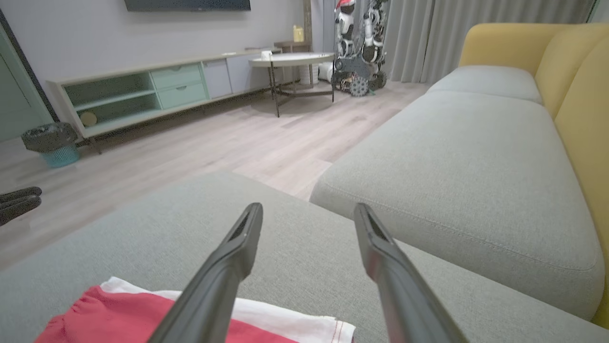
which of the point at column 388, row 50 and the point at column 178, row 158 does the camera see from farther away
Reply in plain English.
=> Between the point at column 388, row 50 and the point at column 178, row 158, the object deeper in the scene is the point at column 388, row 50.
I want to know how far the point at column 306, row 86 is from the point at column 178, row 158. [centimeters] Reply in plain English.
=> The distance from the point at column 306, row 86 to the point at column 178, row 158 is 207 cm.
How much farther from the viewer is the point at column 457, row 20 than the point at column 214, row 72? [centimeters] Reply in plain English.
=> Along the optical axis, the point at column 457, row 20 lies beyond the point at column 214, row 72 by 45 cm.
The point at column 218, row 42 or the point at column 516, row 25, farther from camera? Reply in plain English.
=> Between the point at column 516, row 25 and the point at column 218, row 42, the one that lies farther from the camera is the point at column 218, row 42.
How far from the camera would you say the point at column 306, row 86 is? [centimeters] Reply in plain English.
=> By my estimate, the point at column 306, row 86 is 305 cm from the camera.
